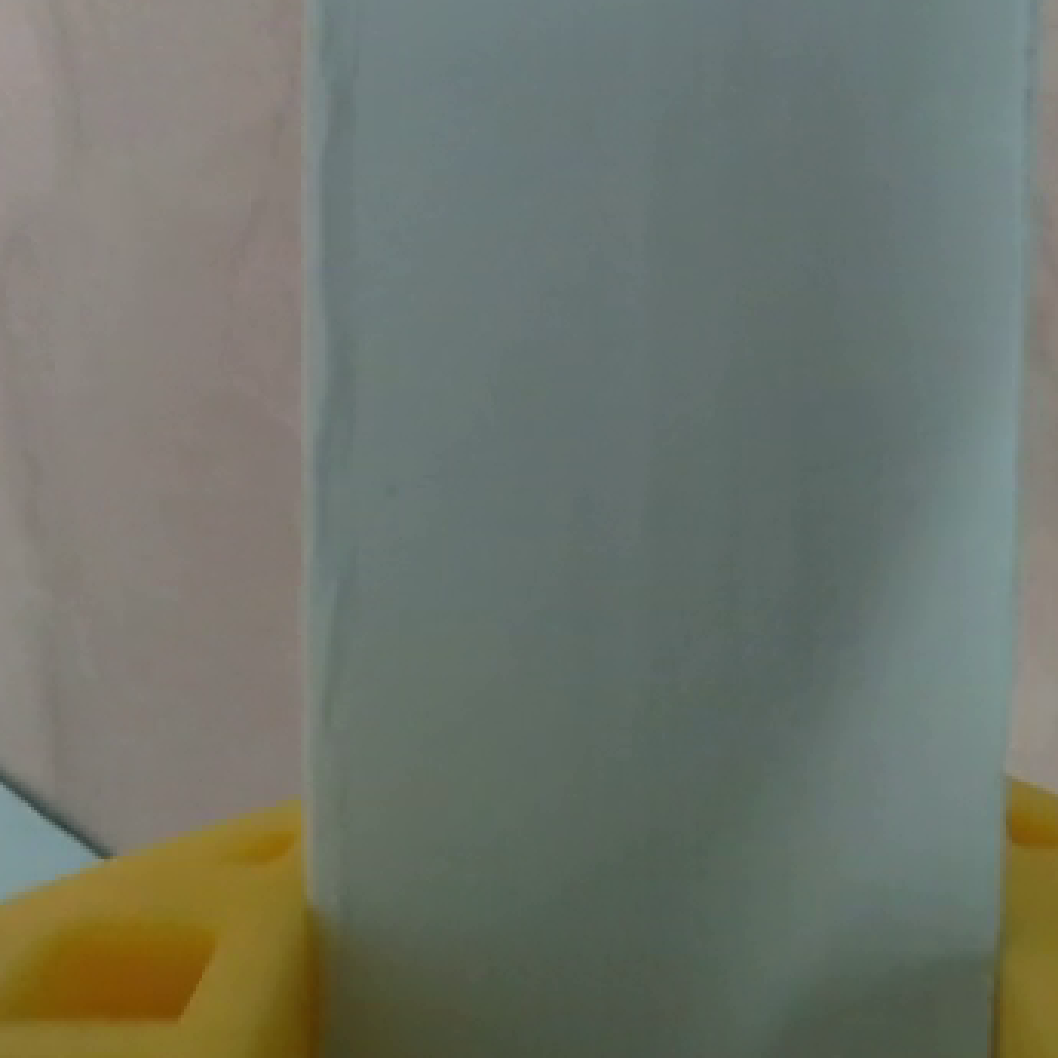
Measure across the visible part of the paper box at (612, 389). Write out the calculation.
True size ~ 3.7 cm
Endpoints: (308, 389), (1019, 389)
Apparent size = 1019 - 308 = 711 px
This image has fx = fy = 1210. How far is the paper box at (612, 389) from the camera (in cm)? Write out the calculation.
Distance from the camera = focal length * true size / apparent size = 1210 * 3.7 / 711 = 6.3 cm
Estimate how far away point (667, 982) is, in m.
0.06
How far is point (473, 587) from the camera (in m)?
0.06
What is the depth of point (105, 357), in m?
0.23
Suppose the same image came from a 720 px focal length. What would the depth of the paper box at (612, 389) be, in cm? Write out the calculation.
Distance from the camera = focal length * true size / apparent size = 720 * 3.7 / 711 = 3.7 cm
